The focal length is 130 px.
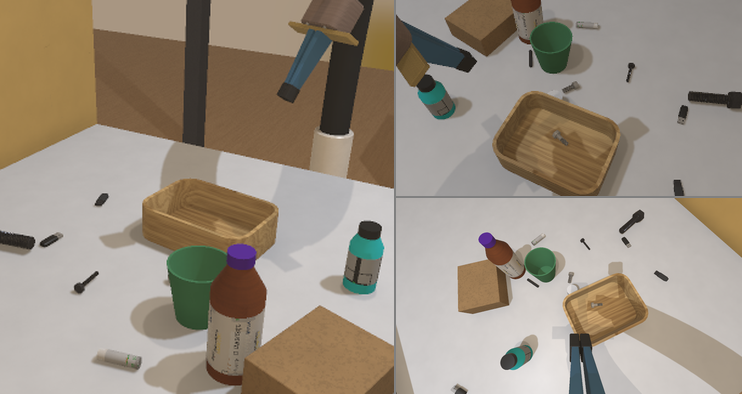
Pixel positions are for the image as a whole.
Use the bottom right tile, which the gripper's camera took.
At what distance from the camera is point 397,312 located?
0.41 m

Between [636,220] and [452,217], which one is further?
[452,217]

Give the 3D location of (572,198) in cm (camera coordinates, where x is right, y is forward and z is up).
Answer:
(1.5, 49.6, 36.8)

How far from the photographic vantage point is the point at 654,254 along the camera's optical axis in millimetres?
424

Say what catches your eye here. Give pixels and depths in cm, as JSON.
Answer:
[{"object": "bolt", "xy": [595, 304], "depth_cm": 37.5}, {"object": "cup", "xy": [541, 264], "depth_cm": 41.1}, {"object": "cap", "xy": [571, 289], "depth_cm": 37.7}, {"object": "bottle", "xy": [516, 358], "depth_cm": 28.1}, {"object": "bin", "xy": [608, 315], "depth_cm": 37.7}]

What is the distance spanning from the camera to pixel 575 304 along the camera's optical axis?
1.277 ft

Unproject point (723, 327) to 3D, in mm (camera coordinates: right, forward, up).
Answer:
(423, 359, -86)

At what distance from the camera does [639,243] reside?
435 millimetres

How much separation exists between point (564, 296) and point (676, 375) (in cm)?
35.4

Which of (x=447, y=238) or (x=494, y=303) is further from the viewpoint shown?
(x=447, y=238)

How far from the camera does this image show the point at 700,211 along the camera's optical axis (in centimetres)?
44.2

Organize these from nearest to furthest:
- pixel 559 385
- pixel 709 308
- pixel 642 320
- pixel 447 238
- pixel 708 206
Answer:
pixel 642 320
pixel 559 385
pixel 709 308
pixel 708 206
pixel 447 238

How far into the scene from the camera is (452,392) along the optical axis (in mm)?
345

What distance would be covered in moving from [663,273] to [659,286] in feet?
0.15

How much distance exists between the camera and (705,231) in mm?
437

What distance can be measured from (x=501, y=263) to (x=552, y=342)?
24.7cm

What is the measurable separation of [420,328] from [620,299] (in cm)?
60.1

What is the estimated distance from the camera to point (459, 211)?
501 millimetres
